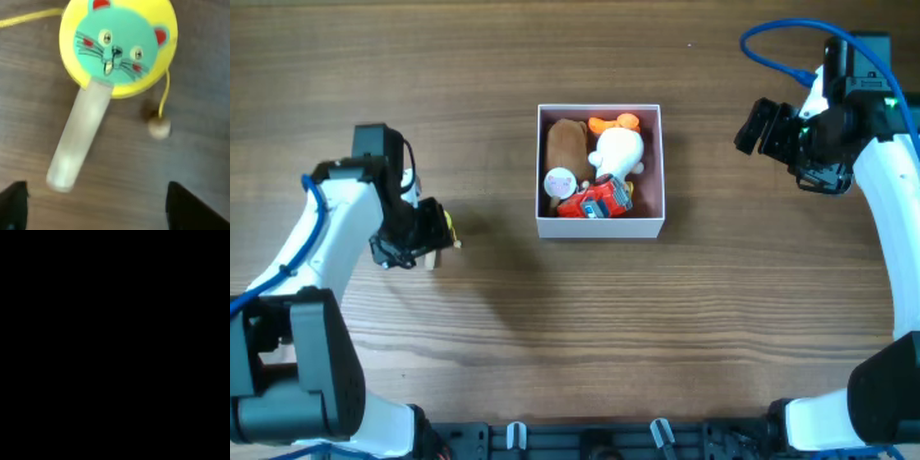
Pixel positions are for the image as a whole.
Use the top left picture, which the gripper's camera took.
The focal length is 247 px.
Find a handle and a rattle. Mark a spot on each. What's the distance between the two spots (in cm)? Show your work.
Handle: at (79, 132), depth ≈ 11.3 cm
Rattle: at (117, 33), depth ≈ 10.0 cm
Offset across the image ≈ 4.5 cm
Depth offset = 11.3 - 10.0 = 1.3 cm
Total distance = √(offset across the image² + depth offset²) = √(4.5² + 1.3²) = 4.7 cm
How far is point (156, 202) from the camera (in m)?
0.160
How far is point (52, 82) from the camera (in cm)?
11.7
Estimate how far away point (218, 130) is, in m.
0.140
